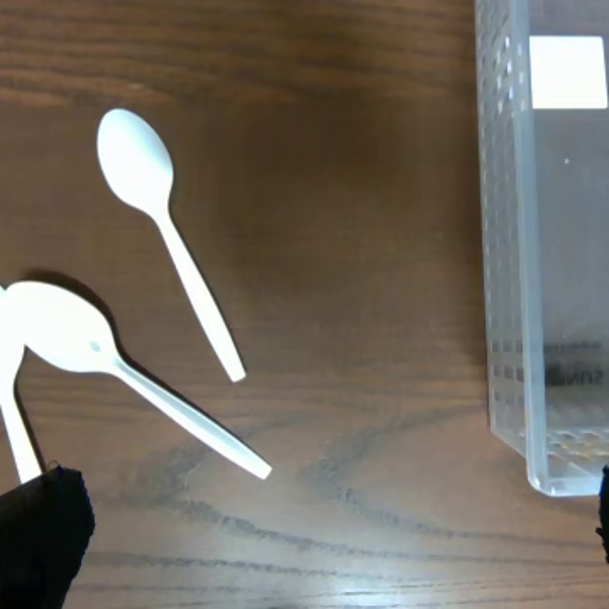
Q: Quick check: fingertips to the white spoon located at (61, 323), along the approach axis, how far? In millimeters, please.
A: 190 mm ahead.
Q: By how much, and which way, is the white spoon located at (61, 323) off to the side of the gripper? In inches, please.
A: I'd say 5.9 in to the left.
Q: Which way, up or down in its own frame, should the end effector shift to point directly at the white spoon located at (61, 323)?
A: You'd move down.
